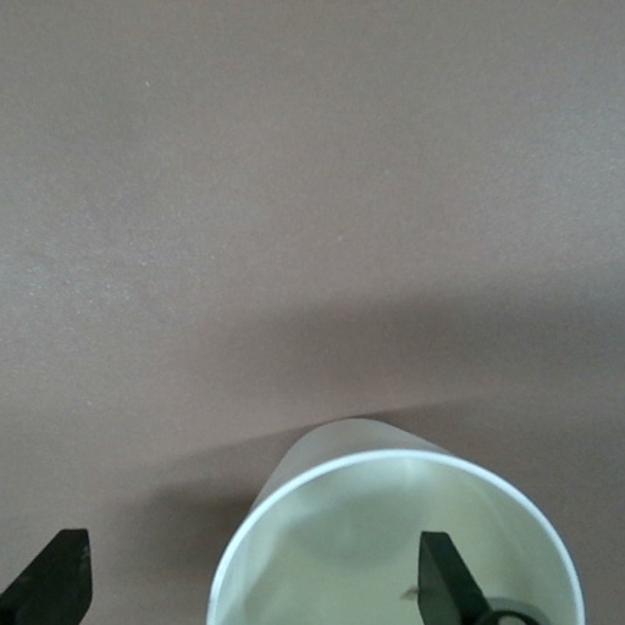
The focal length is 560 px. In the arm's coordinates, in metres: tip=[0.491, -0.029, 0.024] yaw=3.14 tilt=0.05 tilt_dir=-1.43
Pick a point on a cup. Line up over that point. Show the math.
Cup: pixel (311, 608)
Spot straight below the gripper: (254, 562)
Error right in the image ≈ 0.017 m
Error up in the image ≈ -0.020 m
Image right, in the arm's axes = (cos(yaw), sin(yaw)) = (cos(3.14), sin(3.14)) = (-1.000, 0.002)
Image up, in the arm's axes = (-sin(yaw), cos(yaw)) = (-0.002, -1.000)
Move = error right · image right + error up · image up = 0.017 · (-1.000, 0.002) + (-0.020) · (-0.002, -1.000) = (-0.017, 0.020) m
Goal = tip + move = (0.491, -0.029) + (-0.017, 0.020) = (0.474, -0.009) m
Length of the move = √((-0.017)² + 0.020²) = 0.026 m
Lined up before moving (within 0.02 m)? 0.026 ≥ 0.02, so no
